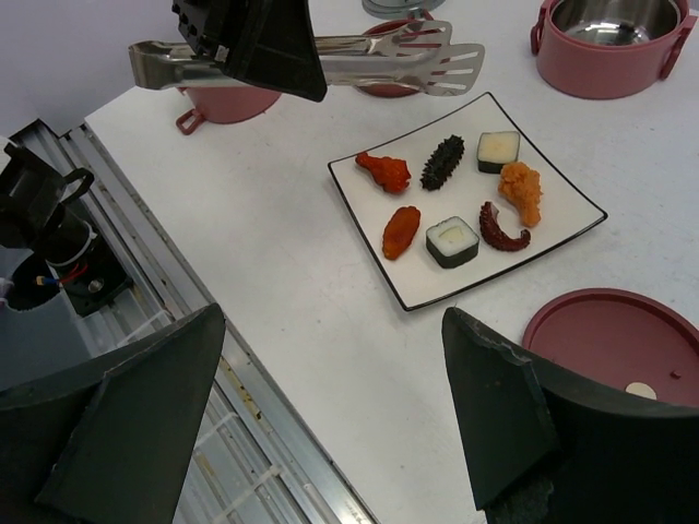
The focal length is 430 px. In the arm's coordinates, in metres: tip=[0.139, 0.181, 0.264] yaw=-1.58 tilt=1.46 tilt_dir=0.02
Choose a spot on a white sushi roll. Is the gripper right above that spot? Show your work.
White sushi roll: at (452, 240)
Going straight down, the gripper lands at: (400, 446)
Error right in the picture ≈ 0.062 m
Error up in the picture ≈ 0.178 m
Picture right, in the arm's axes = (cos(yaw), sin(yaw)) = (cos(-1.58), sin(-1.58)) = (-0.009, -1.000)
Picture up, in the arm's axes = (-sin(yaw), cos(yaw)) = (1.000, -0.009)
Move = error right × picture right + error up × picture up = 0.062 × (-0.009, -1.000) + 0.178 × (1.000, -0.009) = (0.177, -0.064) m
New position = tip + move = (0.139, 0.181) + (0.177, -0.064) = (0.316, 0.117) m
Length of the move = √(0.177² + (-0.064)²) = 0.188 m
Lined up (within 0.02 m)? 0.188 ≥ 0.02, so no
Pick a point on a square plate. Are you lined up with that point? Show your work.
Square plate: at (418, 283)
Going straight down, the gripper lands at: (400, 446)
Error right in the picture ≈ 0.027 m
Error up in the picture ≈ 0.145 m
Picture right, in the arm's axes = (cos(yaw), sin(yaw)) = (cos(-1.58), sin(-1.58)) = (-0.009, -1.000)
Picture up, in the arm's axes = (-sin(yaw), cos(yaw)) = (1.000, -0.009)
Move = error right × picture right + error up × picture up = 0.027 × (-0.009, -1.000) + 0.145 × (1.000, -0.009) = (0.145, -0.028) m
New position = tip + move = (0.139, 0.181) + (0.145, -0.028) = (0.284, 0.153) m
Length of the move = √(0.145² + (-0.028)²) = 0.148 m
Lined up (within 0.02 m)? 0.148 ≥ 0.02, so no
